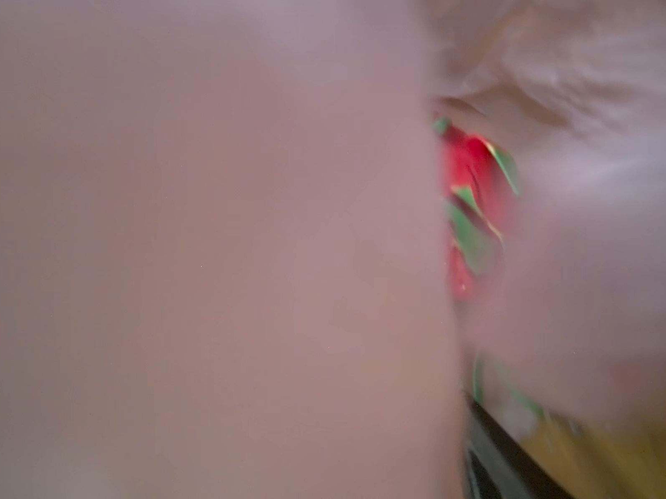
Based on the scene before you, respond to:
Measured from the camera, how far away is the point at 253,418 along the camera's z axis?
0.566 feet

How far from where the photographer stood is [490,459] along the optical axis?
0.065 meters

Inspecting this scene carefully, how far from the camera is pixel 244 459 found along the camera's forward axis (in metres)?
0.162

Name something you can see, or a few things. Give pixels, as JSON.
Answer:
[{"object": "red-pink dragon fruit", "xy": [470, 172]}]

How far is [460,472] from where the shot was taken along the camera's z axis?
8.4 cm

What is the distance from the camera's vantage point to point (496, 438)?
7.0cm

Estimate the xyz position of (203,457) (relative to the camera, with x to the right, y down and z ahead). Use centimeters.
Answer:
(-3.0, 4.6, 6.7)

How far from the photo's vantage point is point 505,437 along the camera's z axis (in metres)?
0.069

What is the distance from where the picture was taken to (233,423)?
0.274ft

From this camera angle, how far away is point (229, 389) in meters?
0.183
